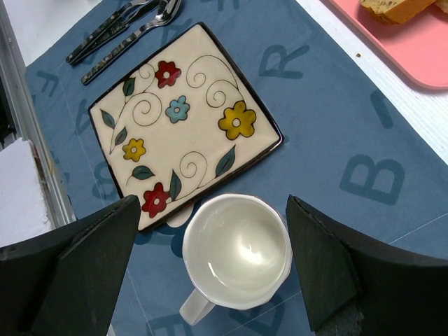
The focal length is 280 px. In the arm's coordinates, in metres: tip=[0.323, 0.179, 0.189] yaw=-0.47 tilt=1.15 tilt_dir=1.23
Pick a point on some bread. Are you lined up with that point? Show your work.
Bread: at (393, 12)
Where the gripper would land if lowered vertically: (243, 215)
Gap right in the image: about 0.146 m
Gap up in the image: about 0.203 m
Image right, in the arm's axes = (cos(yaw), sin(yaw)) = (cos(-0.47), sin(-0.47)) = (0.892, -0.453)
Image up, in the arm's axes = (-sin(yaw), cos(yaw)) = (0.453, 0.892)
Move = gap right * image right + gap up * image up = 0.146 * (0.892, -0.453) + 0.203 * (0.453, 0.892) = (0.222, 0.115) m
New position = tip + move = (0.323, 0.179) + (0.222, 0.115) = (0.545, 0.294) m
Distance to move = sqrt(0.222^2 + 0.115^2) = 0.250 m
Lined up (within 0.02 m)? 0.250 >= 0.02, so no
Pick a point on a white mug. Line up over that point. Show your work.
White mug: at (236, 251)
Where the gripper would land if lowered vertically: (243, 215)
Gap right in the image: about -0.010 m
Gap up in the image: about -0.029 m
Image right, in the arm's axes = (cos(yaw), sin(yaw)) = (cos(-0.47), sin(-0.47)) = (0.892, -0.453)
Image up, in the arm's axes = (-sin(yaw), cos(yaw)) = (0.453, 0.892)
Move = gap right * image right + gap up * image up = -0.010 * (0.892, -0.453) + (-0.029) * (0.453, 0.892) = (-0.022, -0.021) m
New position = tip + move = (0.323, 0.179) + (-0.022, -0.021) = (0.301, 0.158) m
Distance to move = sqrt((-0.022)^2 + (-0.021)^2) = 0.030 m
Lined up already (within 0.02 m)? 0.030 >= 0.02, so no
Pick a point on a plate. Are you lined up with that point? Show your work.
Plate: at (184, 122)
Where the gripper would land if lowered vertically: (243, 215)
Gap right in the image: about -0.095 m
Gap up in the image: about 0.128 m
Image right, in the arm's axes = (cos(yaw), sin(yaw)) = (cos(-0.47), sin(-0.47)) = (0.892, -0.453)
Image up, in the arm's axes = (-sin(yaw), cos(yaw)) = (0.453, 0.892)
Move = gap right * image right + gap up * image up = -0.095 * (0.892, -0.453) + 0.128 * (0.453, 0.892) = (-0.027, 0.157) m
New position = tip + move = (0.323, 0.179) + (-0.027, 0.157) = (0.296, 0.336) m
Distance to move = sqrt((-0.027)^2 + 0.157^2) = 0.159 m
Lined up (within 0.02 m)? 0.159 >= 0.02, so no
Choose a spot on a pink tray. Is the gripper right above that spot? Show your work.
Pink tray: at (414, 45)
Where the gripper would land if lowered vertically: (243, 215)
Gap right in the image: about 0.174 m
Gap up in the image: about 0.187 m
Image right, in the arm's axes = (cos(yaw), sin(yaw)) = (cos(-0.47), sin(-0.47)) = (0.892, -0.453)
Image up, in the arm's axes = (-sin(yaw), cos(yaw)) = (0.453, 0.892)
Move = gap right * image right + gap up * image up = 0.174 * (0.892, -0.453) + 0.187 * (0.453, 0.892) = (0.240, 0.088) m
New position = tip + move = (0.323, 0.179) + (0.240, 0.088) = (0.563, 0.267) m
Distance to move = sqrt(0.240^2 + 0.088^2) = 0.256 m
Lined up (within 0.02 m)? 0.256 >= 0.02, so no
